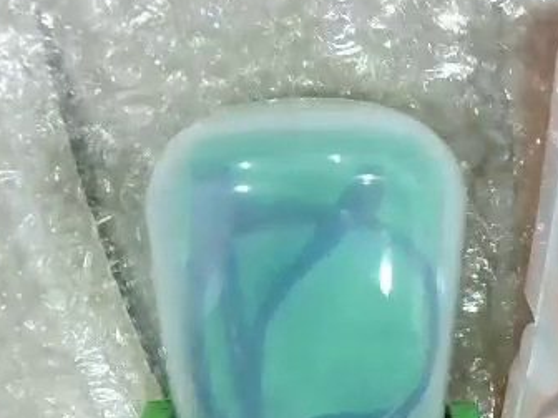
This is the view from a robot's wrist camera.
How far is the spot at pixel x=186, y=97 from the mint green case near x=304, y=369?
About 2.4 in apart.
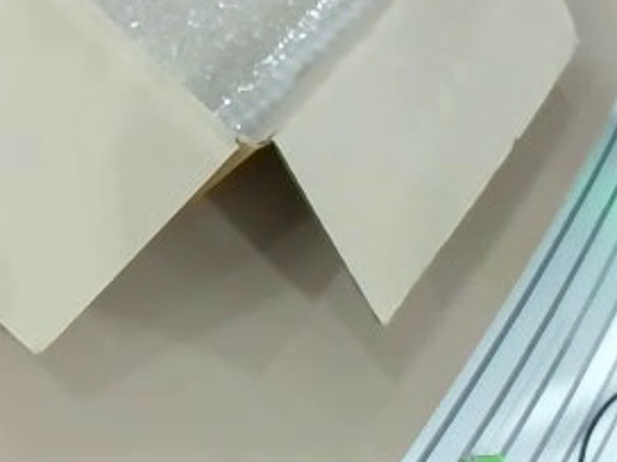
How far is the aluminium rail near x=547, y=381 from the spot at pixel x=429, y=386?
About 10.5 in apart.
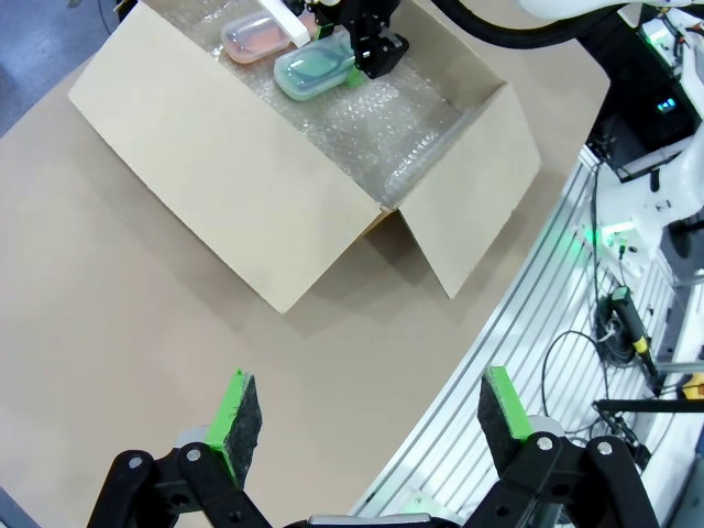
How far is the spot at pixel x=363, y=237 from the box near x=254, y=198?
About 5.6 in apart.
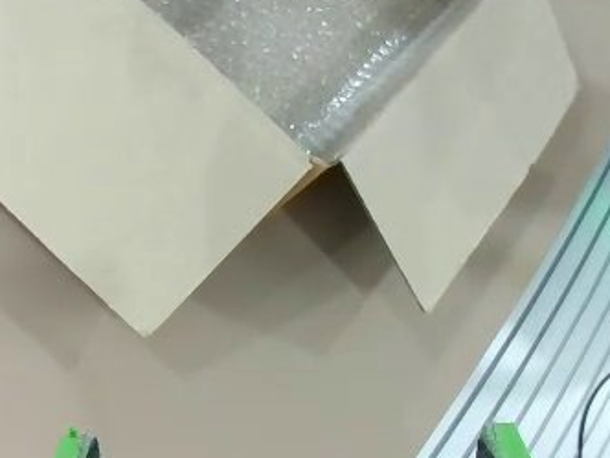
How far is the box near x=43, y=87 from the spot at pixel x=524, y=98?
About 12.4 in apart.
